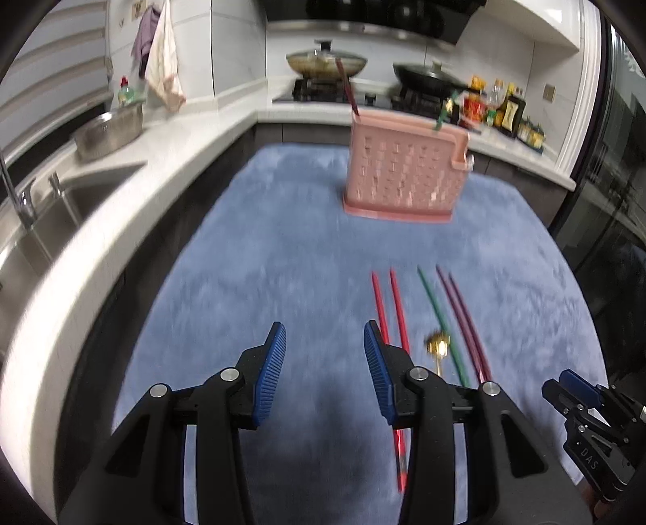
When the point at [371, 242] and the point at [428, 300] are compared by camera distance, the farther is the point at [371, 242].
The camera sees the point at [384, 353] at a depth of 0.090 meters.
Looking through the camera, the point at [414, 155] is about 0.290 meters away.
